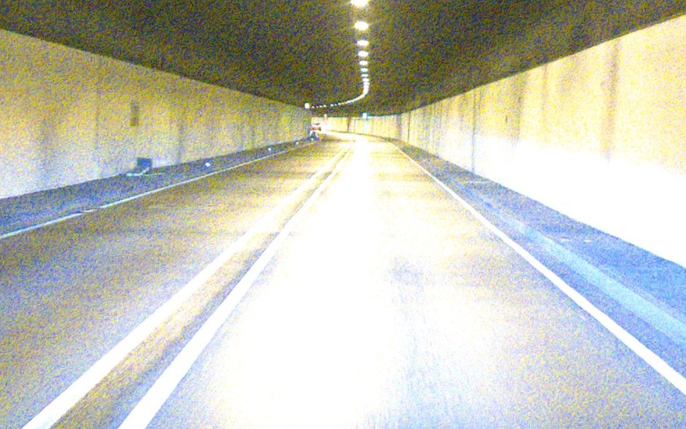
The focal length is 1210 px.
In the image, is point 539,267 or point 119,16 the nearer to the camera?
point 539,267

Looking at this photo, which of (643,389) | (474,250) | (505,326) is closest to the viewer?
(643,389)

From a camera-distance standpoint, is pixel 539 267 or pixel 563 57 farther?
pixel 563 57

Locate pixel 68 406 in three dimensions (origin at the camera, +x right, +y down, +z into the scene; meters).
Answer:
(-1.52, 1.01, 6.91)

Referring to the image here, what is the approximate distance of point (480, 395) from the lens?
730 centimetres

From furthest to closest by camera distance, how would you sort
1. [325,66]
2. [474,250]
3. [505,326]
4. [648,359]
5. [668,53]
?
[325,66] > [474,250] > [668,53] > [505,326] > [648,359]

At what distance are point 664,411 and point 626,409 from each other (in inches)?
8.7

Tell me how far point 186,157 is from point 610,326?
31.8m

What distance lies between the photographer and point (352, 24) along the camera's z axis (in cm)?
4043

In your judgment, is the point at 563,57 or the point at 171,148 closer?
the point at 563,57

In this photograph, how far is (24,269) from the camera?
13309 mm

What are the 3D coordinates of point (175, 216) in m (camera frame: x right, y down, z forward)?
(-2.92, 0.03, 21.30)

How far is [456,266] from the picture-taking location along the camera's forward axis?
14.2m

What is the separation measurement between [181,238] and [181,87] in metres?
22.1

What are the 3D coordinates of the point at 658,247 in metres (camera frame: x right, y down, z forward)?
(3.68, 0.37, 13.98)

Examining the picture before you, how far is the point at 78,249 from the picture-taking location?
15.4m

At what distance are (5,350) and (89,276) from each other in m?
4.17

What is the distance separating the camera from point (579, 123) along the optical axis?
1946 centimetres

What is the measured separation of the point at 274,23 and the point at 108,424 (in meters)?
35.2

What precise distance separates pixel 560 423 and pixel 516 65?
2288cm

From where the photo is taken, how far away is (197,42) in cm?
4173

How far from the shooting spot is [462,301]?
11422 mm

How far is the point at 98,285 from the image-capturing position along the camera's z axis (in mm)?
12080
